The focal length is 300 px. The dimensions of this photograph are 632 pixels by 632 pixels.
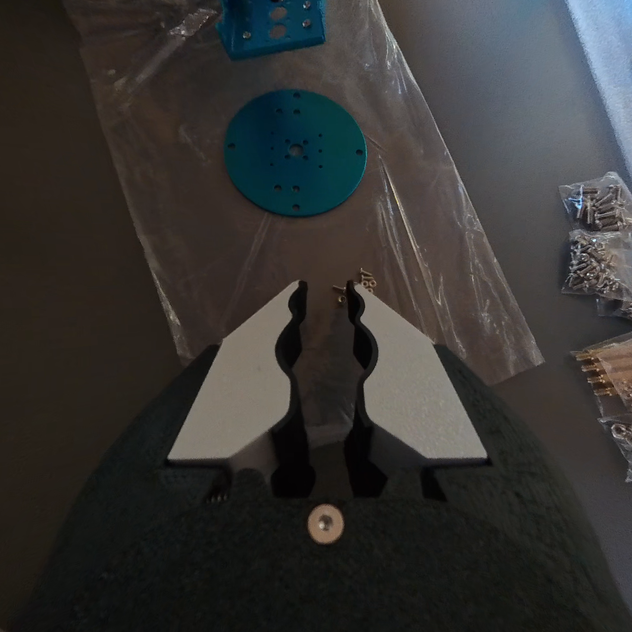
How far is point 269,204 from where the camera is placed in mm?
165

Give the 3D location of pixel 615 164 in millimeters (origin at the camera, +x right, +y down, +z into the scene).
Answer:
(187, -94, 177)

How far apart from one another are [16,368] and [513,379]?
0.24 meters

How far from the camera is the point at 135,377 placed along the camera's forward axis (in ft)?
0.49

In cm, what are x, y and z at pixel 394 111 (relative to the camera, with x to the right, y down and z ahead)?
(4.8, -12.3, 17.8)

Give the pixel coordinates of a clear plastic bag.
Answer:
(419, 191)

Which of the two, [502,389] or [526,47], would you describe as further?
[526,47]

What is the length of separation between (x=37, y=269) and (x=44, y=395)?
0.203 ft

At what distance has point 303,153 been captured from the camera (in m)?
0.17

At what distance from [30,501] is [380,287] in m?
0.19

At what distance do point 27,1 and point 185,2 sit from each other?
0.286 ft

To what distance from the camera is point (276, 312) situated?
111mm

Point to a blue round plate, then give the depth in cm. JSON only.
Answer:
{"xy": [294, 153], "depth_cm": 17.1}

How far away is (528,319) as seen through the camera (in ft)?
0.52

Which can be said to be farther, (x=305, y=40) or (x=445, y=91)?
(x=445, y=91)

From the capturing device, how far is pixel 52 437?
0.14 metres

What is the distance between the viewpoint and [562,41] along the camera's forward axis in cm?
19.2

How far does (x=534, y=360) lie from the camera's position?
0.15 m

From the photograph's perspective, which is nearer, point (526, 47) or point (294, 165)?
point (294, 165)
